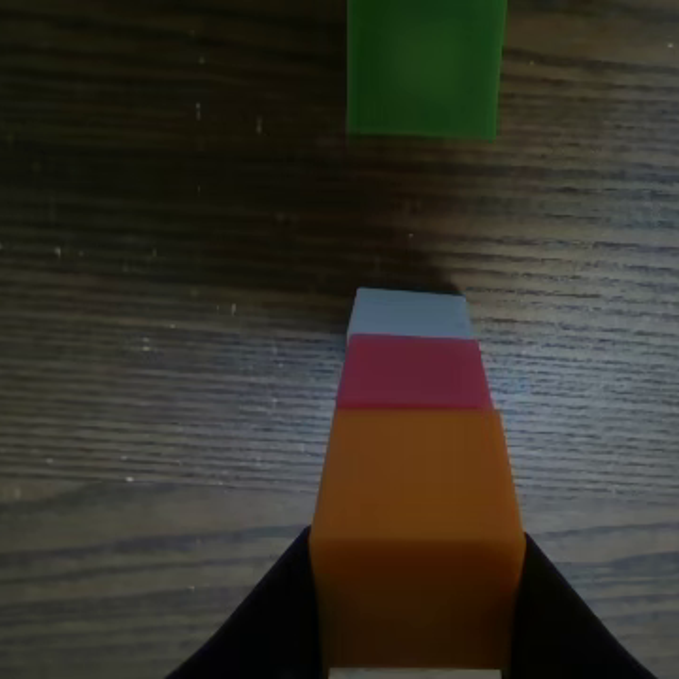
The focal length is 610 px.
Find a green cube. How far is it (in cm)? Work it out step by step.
Position in the image: (427, 44)
Edges: (349, 64), (498, 70)
Span in the image = √((498 − 349)² + (70 − 64)²) = 149 px
Physical span ≈ 2.5 cm
Depth = focal length × physical span / span in the image = 610 × 2.5 / 149 = 10.2 cm
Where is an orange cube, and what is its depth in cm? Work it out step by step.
Position in the image: (417, 538)
Edges: (310, 539), (523, 539)
Span in the image = 523 − 310 = 213 px
Physical span ≈ 2.7 cm
Depth = focal length × physical span / span in the image = 610 × 2.7 / 213 = 7.7 cm
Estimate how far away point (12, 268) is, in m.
0.14
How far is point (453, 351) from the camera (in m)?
0.11
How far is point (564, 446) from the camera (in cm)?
16.2
